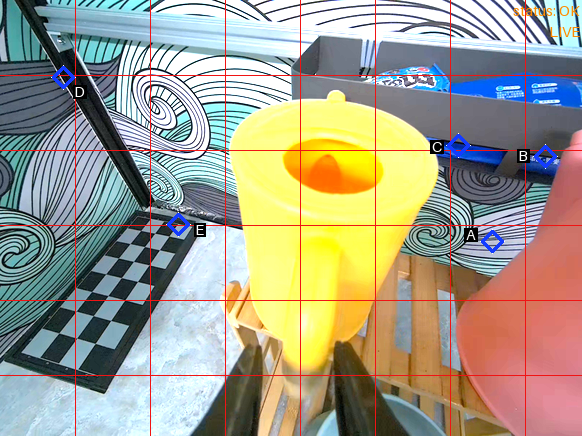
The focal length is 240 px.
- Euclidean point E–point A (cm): 64.2
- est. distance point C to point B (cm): 6.6
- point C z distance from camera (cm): 21.8
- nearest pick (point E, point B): point B
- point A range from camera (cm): 45.4
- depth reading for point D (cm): 46.1
